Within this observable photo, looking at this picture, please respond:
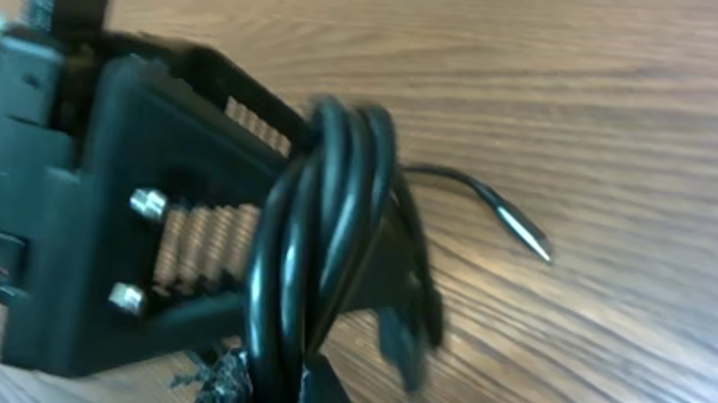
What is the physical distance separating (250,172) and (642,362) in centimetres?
19.0

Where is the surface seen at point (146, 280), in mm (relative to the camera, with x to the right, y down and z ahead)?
(-45, 17, 118)

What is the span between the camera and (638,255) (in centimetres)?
25.7

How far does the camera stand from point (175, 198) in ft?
0.380

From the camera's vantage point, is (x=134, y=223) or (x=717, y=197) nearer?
(x=134, y=223)

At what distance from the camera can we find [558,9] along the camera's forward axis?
343 millimetres

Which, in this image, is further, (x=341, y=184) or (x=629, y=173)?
(x=629, y=173)

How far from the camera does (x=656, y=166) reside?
0.895ft

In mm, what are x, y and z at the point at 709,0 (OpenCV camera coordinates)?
(173, -100, 301)

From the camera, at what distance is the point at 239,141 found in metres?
0.115

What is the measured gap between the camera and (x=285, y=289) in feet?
0.287

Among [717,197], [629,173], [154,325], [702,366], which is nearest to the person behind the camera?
[154,325]

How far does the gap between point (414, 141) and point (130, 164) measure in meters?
0.250

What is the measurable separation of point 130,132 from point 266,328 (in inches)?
1.83

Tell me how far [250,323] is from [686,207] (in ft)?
0.758

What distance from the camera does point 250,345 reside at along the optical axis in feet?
0.276

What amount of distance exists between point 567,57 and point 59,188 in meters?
0.286

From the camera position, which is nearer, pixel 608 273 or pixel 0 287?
pixel 0 287

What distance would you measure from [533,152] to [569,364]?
106 mm

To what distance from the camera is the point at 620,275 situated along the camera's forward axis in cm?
25.7

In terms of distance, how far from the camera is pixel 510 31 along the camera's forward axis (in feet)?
1.155

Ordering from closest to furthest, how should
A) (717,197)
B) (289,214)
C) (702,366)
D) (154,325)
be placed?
1. (289,214)
2. (154,325)
3. (702,366)
4. (717,197)

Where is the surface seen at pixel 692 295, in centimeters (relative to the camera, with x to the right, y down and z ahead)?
(12.8, 3.6, 24.2)
